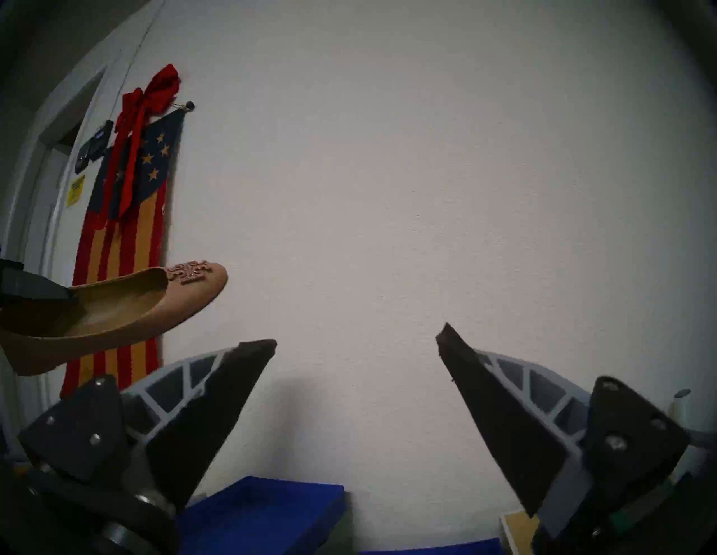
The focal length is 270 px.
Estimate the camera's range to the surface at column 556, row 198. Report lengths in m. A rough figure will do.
From the look of it, the surface at column 556, row 198 is 0.37 m from the camera.
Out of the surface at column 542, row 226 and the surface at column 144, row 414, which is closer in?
The nearer to the camera, of the surface at column 542, row 226 and the surface at column 144, row 414, is the surface at column 144, row 414.
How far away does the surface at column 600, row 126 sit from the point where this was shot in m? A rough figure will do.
Measured from the camera, the surface at column 600, row 126 is 0.38 m away.
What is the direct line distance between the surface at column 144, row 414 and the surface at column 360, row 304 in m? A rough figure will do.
Measured point to point, the surface at column 144, row 414 and the surface at column 360, row 304 are 0.36 m apart.
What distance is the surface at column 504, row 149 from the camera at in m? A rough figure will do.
Looking through the camera, the surface at column 504, row 149 is about 0.41 m away.
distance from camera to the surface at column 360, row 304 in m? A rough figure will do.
The depth of the surface at column 360, row 304 is 0.41 m.
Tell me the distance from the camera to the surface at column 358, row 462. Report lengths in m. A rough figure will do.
The surface at column 358, row 462 has a depth from the camera of 0.36 m.
